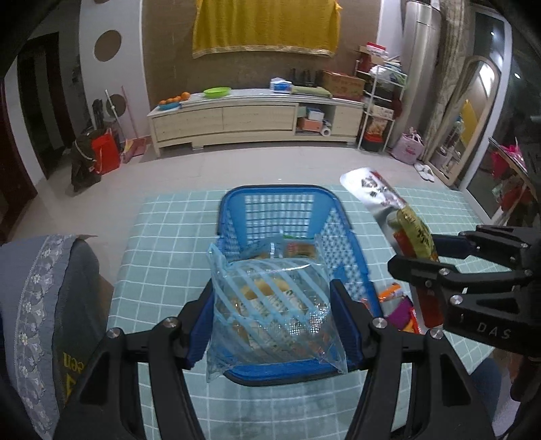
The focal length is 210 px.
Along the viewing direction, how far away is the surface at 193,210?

447 mm

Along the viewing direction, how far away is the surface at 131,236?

383 mm

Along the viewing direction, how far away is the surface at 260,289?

94 mm

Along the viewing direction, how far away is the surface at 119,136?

1339 mm

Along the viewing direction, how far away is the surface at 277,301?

93 mm

